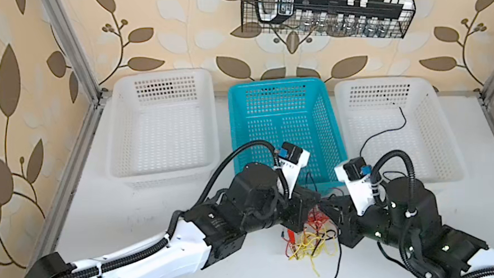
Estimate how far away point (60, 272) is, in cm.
44.8
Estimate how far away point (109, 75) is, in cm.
122.3
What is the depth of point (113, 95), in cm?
109.4
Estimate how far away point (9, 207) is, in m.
0.880
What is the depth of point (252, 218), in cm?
65.3
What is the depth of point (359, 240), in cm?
71.4
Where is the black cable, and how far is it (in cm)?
(399, 128), 112.3 cm
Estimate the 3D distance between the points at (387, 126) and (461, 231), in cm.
56.6
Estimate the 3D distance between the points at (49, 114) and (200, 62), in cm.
41.4
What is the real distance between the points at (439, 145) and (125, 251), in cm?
80.7
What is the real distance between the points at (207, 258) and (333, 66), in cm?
76.3
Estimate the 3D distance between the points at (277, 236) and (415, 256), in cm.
32.3
